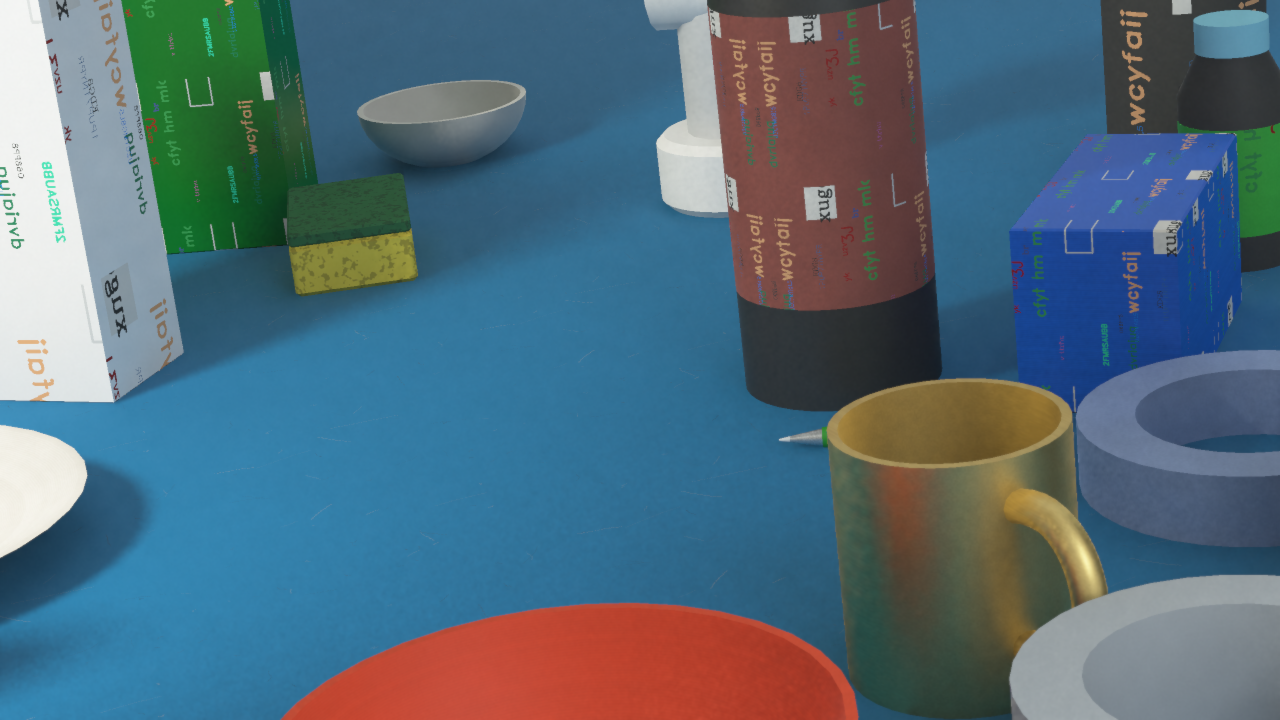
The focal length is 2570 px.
- Between the bowl at pixel x=446, y=134 and the box at pixel x=1126, y=259, how far is it (millimetres)? Tell me briefly.
- roughly 516mm
- What is the direct line distance between the mug at pixel x=954, y=538 and the spot at pixel x=448, y=317 (millimetres)? Tell me briefly.
- Roughly 454mm in a straight line.
- Check whether the distance from the camera to the mug at pixel x=954, y=538 is below 960mm.
- yes
- What's the distance to the spot at pixel x=1080, y=498 from the camera position (millimetres)? Tell me briefly.
- 856mm from the camera.
- Tell me the distance from the viewpoint to the bowl at pixel x=446, y=134. (in millimetres) Tell me briefly.
- Looks like 1333mm.
